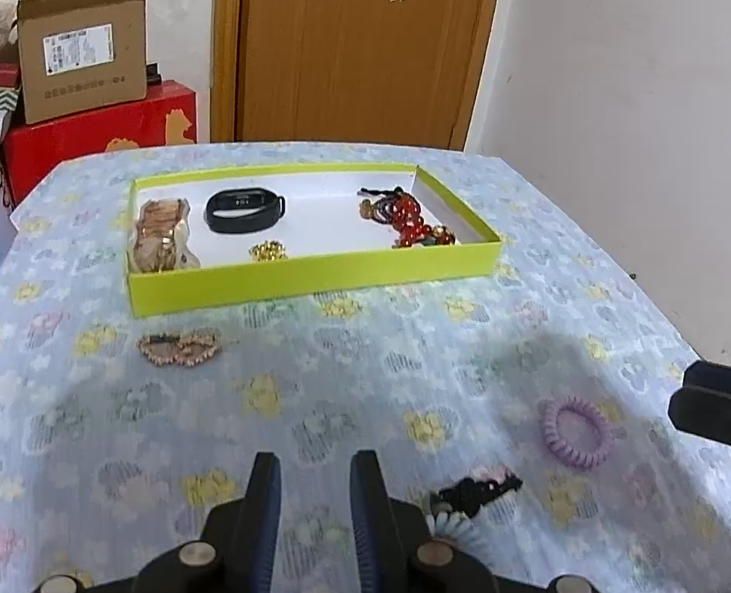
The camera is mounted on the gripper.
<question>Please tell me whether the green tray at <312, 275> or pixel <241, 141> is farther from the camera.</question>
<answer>pixel <241, 141></answer>
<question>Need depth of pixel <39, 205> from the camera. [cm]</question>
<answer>36.7cm</answer>
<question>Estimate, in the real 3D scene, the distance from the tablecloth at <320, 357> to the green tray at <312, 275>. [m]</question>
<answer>0.061m</answer>
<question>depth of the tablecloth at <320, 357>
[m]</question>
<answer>0.267m</answer>
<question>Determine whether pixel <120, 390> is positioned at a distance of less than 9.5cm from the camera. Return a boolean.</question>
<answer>false</answer>
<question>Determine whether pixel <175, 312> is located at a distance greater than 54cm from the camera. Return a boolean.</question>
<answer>false</answer>
